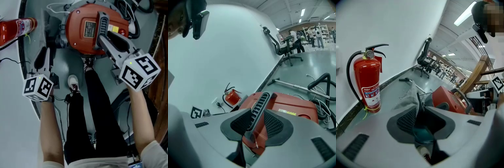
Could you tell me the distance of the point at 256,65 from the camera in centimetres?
80.8

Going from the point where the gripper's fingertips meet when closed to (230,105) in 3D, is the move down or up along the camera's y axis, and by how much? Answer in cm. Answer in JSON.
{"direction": "down", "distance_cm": 19.4}

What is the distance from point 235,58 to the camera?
1.948ft

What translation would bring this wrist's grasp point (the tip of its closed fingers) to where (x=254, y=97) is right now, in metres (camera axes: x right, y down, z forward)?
(0.006, 0.003, 0.087)

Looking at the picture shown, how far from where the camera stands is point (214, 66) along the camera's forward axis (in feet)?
1.51

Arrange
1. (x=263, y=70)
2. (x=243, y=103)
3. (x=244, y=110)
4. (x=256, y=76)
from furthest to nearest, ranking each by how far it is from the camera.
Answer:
(x=263, y=70) > (x=256, y=76) > (x=243, y=103) > (x=244, y=110)

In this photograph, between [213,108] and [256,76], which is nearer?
[213,108]

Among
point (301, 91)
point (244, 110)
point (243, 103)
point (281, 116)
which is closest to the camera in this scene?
point (281, 116)

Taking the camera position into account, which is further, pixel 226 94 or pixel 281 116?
pixel 226 94

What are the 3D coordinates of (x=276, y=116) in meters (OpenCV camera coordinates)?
(0.037, 0.052, 0.064)

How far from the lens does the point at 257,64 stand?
2.703 feet

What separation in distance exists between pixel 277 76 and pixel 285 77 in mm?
206

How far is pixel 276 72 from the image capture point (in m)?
1.11

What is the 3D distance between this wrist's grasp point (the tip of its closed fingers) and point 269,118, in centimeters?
4.2

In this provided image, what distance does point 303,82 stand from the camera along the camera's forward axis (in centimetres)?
49.1

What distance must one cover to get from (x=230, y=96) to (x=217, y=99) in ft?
0.59

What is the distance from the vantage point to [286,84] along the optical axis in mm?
648

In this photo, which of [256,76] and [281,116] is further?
[256,76]

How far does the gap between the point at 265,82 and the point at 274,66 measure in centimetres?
62.8

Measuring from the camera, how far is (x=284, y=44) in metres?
0.82

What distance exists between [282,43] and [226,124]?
2665 mm

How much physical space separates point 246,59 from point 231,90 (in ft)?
1.56

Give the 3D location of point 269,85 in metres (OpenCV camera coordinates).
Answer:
(0.312, 0.022, 0.882)

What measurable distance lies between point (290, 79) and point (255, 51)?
0.78 m

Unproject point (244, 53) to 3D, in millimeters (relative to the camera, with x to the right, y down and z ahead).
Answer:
(-124, -448, 660)

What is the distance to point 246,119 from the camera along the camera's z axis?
86 millimetres

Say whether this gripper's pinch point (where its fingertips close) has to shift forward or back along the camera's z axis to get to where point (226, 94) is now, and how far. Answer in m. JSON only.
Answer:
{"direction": "forward", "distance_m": 0.348}
